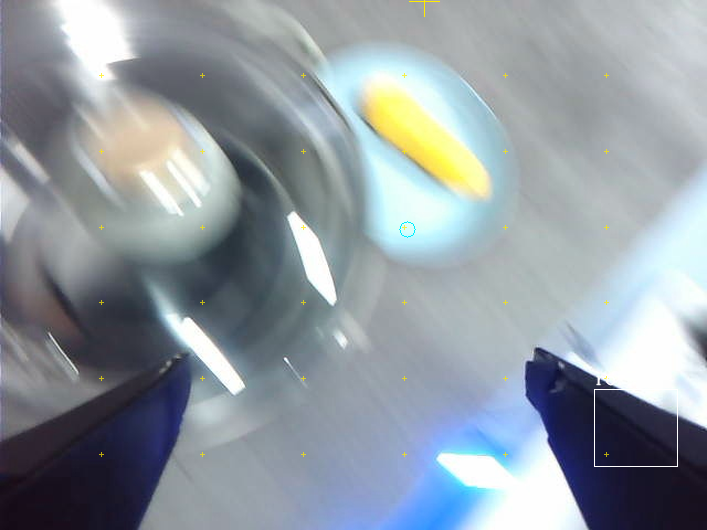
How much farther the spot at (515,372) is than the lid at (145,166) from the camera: 9in.
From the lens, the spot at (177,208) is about 9in away.
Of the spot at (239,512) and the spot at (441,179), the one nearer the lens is the spot at (239,512).
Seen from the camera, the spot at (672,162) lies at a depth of 22in.
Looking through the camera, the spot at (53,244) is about 12in away.
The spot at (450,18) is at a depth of 21in.
